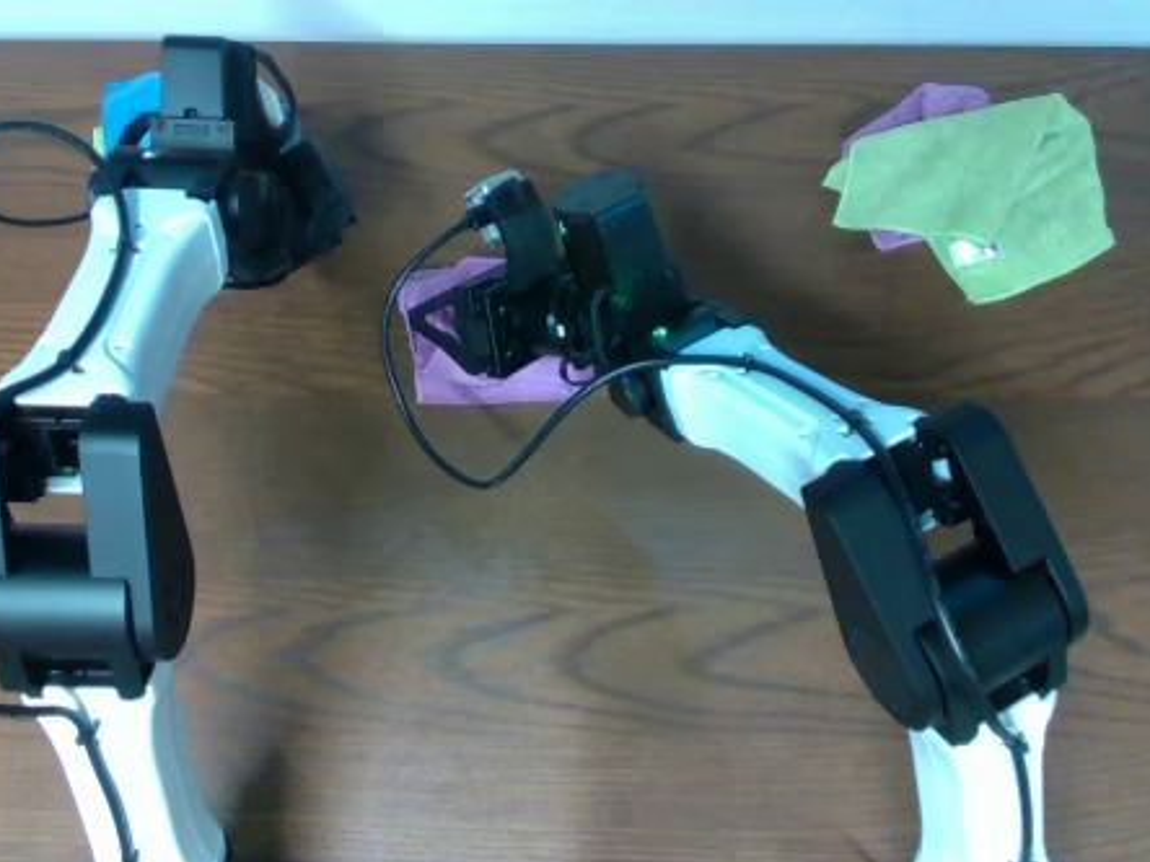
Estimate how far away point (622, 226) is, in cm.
70.5
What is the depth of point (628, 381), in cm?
70.9
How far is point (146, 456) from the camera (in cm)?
50.4
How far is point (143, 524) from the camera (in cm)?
50.4
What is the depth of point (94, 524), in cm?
50.4
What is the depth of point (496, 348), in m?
0.805
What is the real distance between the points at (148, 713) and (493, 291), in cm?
36.0
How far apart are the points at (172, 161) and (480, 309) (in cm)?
22.1
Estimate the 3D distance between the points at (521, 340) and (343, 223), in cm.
14.9
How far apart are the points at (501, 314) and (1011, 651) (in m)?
0.413
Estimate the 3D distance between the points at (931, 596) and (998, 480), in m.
0.060
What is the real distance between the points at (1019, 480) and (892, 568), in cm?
7.2
